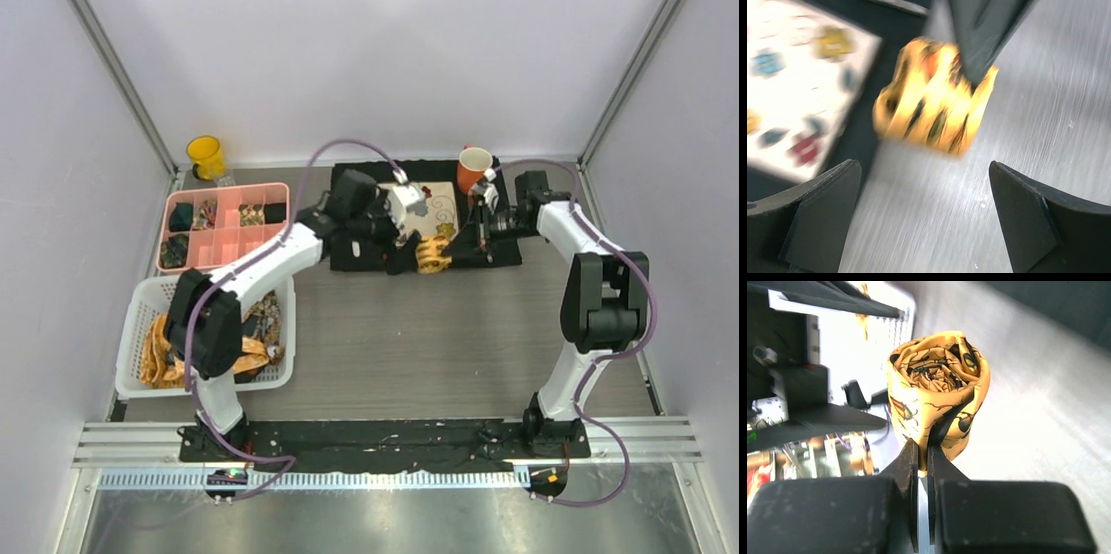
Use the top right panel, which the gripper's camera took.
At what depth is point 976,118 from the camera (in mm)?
152

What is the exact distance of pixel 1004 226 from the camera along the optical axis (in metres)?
0.120

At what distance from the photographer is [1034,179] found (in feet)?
1.064

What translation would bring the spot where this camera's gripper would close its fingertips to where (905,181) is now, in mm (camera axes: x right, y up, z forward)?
(-30, -41, 151)

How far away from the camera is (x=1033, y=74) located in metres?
0.344

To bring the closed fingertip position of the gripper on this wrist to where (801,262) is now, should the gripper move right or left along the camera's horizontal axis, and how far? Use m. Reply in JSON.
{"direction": "left", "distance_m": 0.043}

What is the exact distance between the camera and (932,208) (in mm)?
301

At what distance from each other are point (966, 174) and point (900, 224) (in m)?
0.111

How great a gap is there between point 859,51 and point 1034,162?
0.289 meters

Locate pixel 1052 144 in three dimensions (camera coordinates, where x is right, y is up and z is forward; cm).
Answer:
(18.6, -1.1, 33.4)

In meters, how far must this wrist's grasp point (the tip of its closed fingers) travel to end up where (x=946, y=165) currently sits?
0.165

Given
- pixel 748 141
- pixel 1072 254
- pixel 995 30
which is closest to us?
pixel 1072 254

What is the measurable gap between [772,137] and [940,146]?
0.755ft

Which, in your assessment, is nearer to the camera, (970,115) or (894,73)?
(970,115)

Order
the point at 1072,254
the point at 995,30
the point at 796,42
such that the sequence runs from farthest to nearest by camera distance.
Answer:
the point at 796,42 > the point at 995,30 > the point at 1072,254

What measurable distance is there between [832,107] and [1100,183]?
40.2cm

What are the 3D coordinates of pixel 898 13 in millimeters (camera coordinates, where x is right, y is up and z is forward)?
(-44, 177, 316)

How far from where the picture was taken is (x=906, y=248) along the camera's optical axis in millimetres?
291

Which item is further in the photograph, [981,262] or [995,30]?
[981,262]

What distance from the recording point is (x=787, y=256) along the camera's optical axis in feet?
0.235

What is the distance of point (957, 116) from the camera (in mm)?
148

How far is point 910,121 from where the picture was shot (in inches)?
5.61

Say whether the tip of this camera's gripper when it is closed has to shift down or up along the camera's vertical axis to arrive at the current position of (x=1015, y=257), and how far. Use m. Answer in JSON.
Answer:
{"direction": "down", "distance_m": 0.039}

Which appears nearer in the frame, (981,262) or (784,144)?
(784,144)

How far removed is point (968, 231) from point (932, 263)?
63 millimetres

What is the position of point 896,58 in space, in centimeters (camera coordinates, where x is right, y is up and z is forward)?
(-4.5, 11.0, 30.7)

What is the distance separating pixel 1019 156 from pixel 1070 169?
83 millimetres
